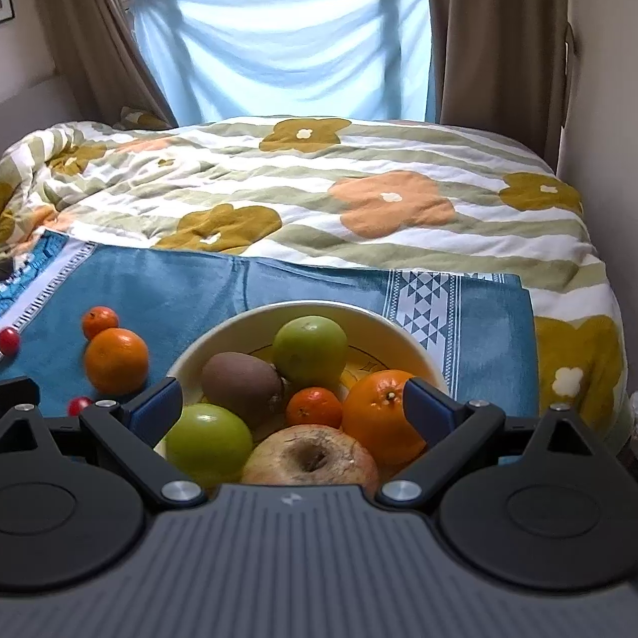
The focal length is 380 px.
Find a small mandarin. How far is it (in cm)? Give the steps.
Position in the image: (315, 408)
Edge pixels: (286, 405), (342, 408)
Size in the image = √((342 − 286)² + (408 − 405)²) = 56 px
Physical size ≈ 3.6 cm
Depth = focal length × physical size / size in the image = 380 × 3.6 / 56 = 24.4 cm
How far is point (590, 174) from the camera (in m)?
0.820
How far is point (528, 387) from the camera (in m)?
0.239
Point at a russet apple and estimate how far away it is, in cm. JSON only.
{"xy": [310, 460], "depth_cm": 17.8}
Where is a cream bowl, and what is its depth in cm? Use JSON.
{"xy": [391, 331], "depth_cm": 27.1}
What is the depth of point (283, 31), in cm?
126.1
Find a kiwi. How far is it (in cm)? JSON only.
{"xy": [242, 384], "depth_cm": 24.4}
